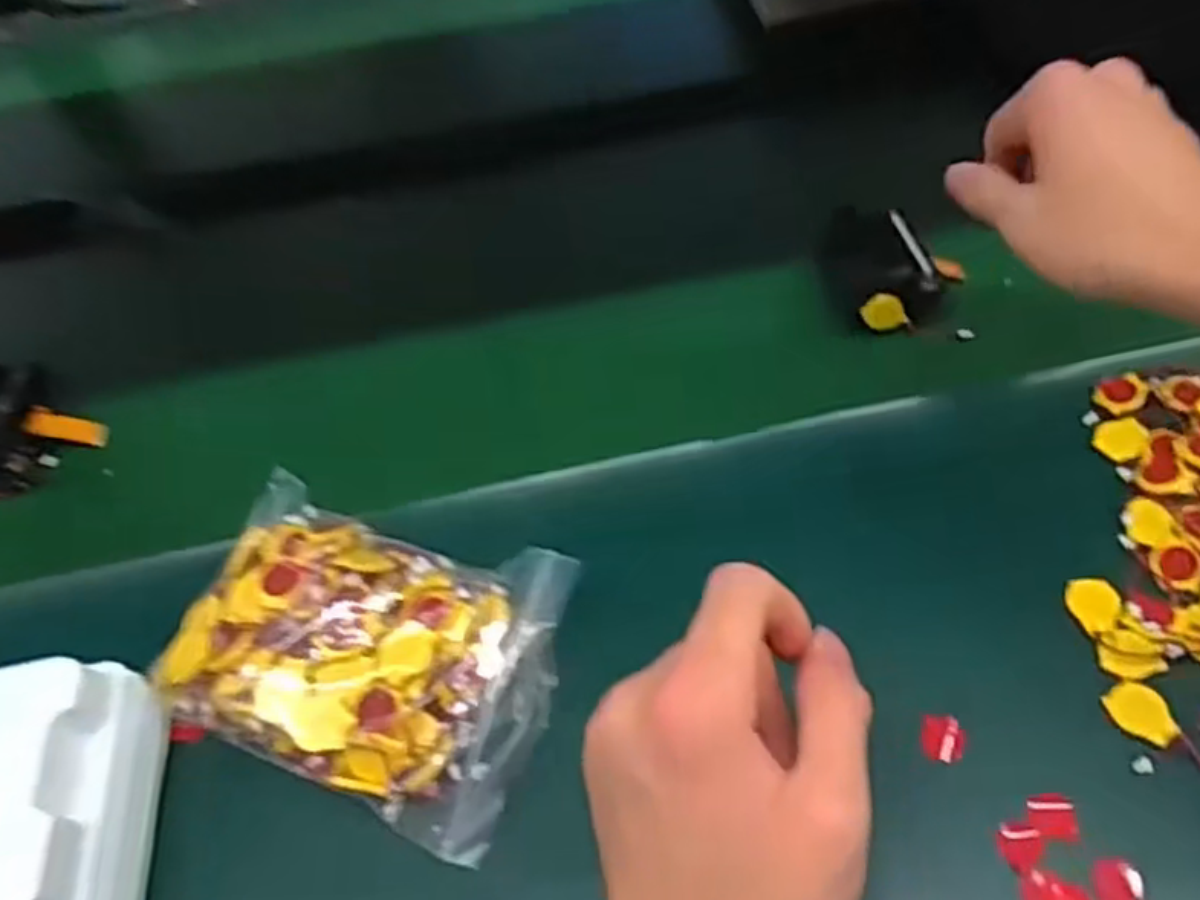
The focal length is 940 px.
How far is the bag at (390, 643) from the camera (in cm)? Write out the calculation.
Endpoints: (220, 567), (545, 730)
Real size: about 14.4 cm
Apparent size = sqrt((545 - 220)^2 + (730 - 567)^2) = 364 px
Depth = focal length * real size / apparent size = 940 * 14.4 / 364 = 37.2 cm
